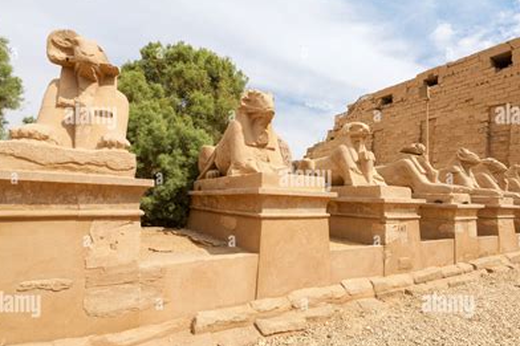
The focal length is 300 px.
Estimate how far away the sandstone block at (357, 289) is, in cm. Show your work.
Opposite edges: (344, 288), (373, 285)
Physical size ≈ 33.1 cm
Apparent size = sqrt((373 - 344)^2 + (288 - 285)^2) = 29 px
Depth = focal length * physical size / apparent size = 300 * 33.1 / 29 = 342.4 cm
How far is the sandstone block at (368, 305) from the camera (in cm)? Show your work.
Opposite edges: (357, 306), (384, 303)
Physical size ≈ 29.3 cm
Apparent size = sqrt((384 - 357)^2 + (306 - 303)^2) = 27 px
Depth = focal length * physical size / apparent size = 300 * 29.3 / 27 = 325.6 cm
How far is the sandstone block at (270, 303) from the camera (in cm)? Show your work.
Opposite edges: (251, 307), (290, 302)
Physical size ≈ 36.2 cm
Apparent size = sqrt((290 - 251)^2 + (307 - 302)^2) = 39 px
Depth = focal length * physical size / apparent size = 300 * 36.2 / 39 = 278.5 cm
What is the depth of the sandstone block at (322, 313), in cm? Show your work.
Opposite edges: (303, 317), (337, 308)
Physical size ≈ 34.1 cm
Apparent size = sqrt((337 - 303)^2 + (317 - 308)^2) = 35 px
Depth = focal length * physical size / apparent size = 300 * 34.1 / 35 = 292.3 cm
